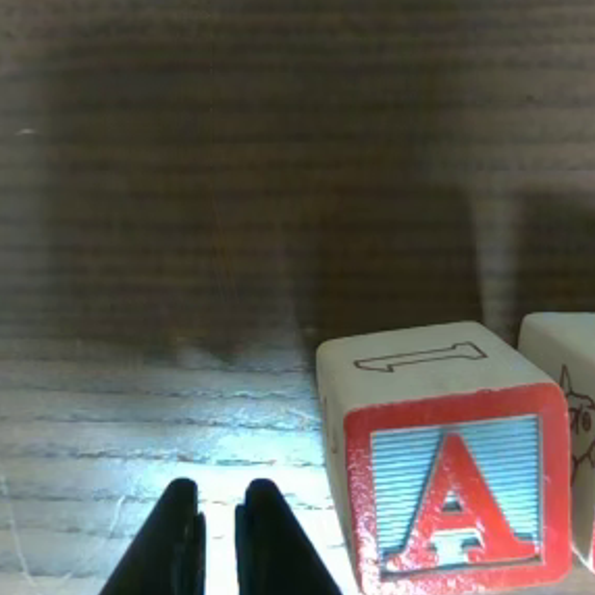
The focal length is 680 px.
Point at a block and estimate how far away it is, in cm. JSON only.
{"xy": [448, 458], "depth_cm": 9.0}
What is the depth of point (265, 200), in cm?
11.4
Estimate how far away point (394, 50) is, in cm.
10.8
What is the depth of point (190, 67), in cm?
10.9
